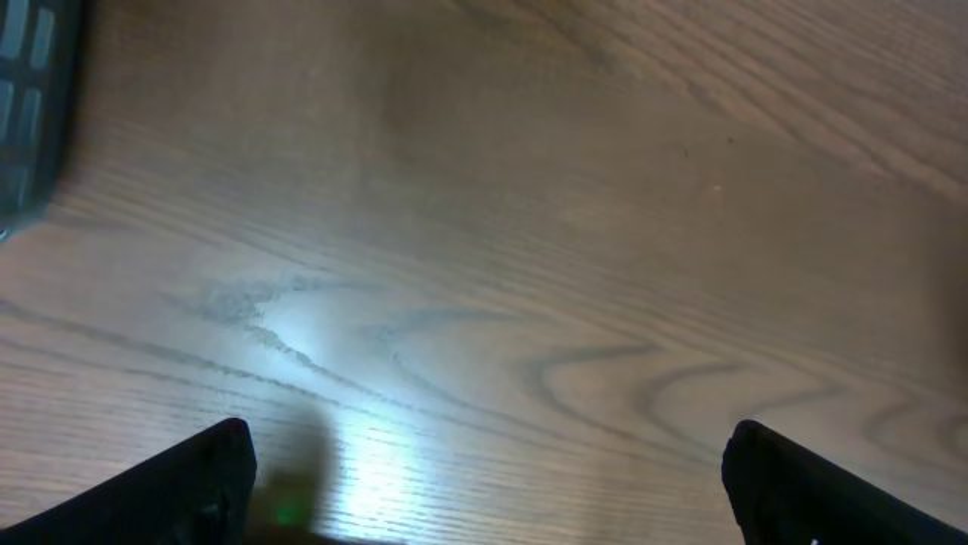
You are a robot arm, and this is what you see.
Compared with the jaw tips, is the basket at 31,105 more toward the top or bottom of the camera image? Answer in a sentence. The basket at 31,105 is nearer the top of the camera image than the jaw tips.
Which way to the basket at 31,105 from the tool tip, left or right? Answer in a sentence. Aligning the TCP with the basket at 31,105 requires a shift to the left.
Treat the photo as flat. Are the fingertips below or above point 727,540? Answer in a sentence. The fingertips appear above point 727,540 in the photo.
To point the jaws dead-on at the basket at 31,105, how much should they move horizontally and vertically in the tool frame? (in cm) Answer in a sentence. To center the basket at 31,105 on the tool axis, the gripper moves 21.3 centimeters left and 4.3 centimeters up.
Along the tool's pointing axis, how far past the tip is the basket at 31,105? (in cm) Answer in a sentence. The fingertips would draw even with the basket at 31,105 after a forward move of 16.7 centimeters.
